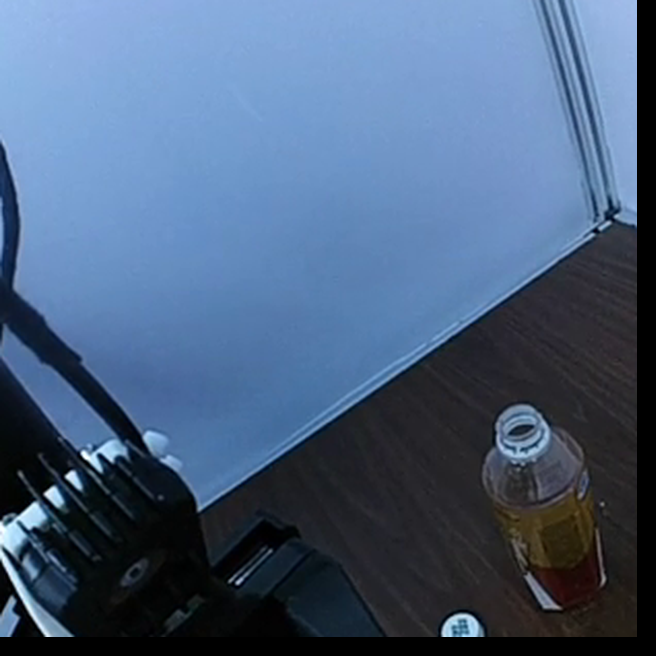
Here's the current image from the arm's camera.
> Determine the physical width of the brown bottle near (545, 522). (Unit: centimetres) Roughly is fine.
6 cm
